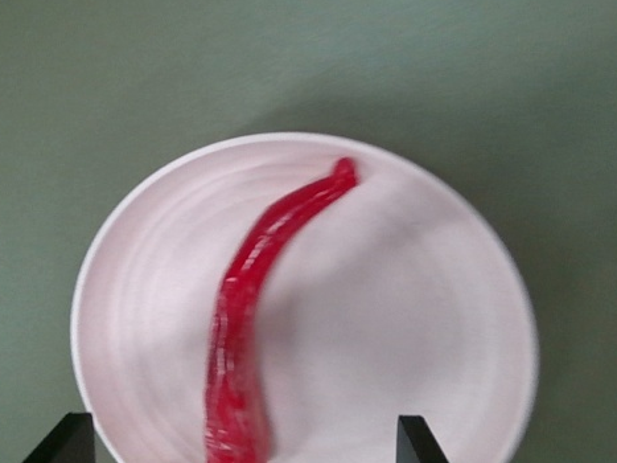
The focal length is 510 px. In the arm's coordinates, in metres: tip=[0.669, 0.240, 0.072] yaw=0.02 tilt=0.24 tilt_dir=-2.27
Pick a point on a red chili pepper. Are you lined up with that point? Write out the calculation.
Red chili pepper: pixel (237, 417)
Going straight down, the gripper lands at: (282, 326)
Gap right in the picture: about -0.020 m
Gap up in the picture: about -0.040 m
Picture right, in the arm's axes = (cos(yaw), sin(yaw)) = (cos(0.02), sin(0.02)) = (1.000, 0.020)
Picture up, in the arm's axes = (-sin(yaw), cos(yaw)) = (-0.020, 1.000)
Move = gap right * picture right + gap up * picture up = -0.020 * (1.000, 0.020) + (-0.040) * (-0.020, 1.000) = (-0.019, -0.040) m
New position = tip + move = (0.669, 0.240) + (-0.019, -0.040) = (0.650, 0.200) m
Length of the move = sqrt((-0.019)^2 + (-0.040)^2) = 0.044 m
Lined up (within 0.02 m)? 0.044 >= 0.02, so no
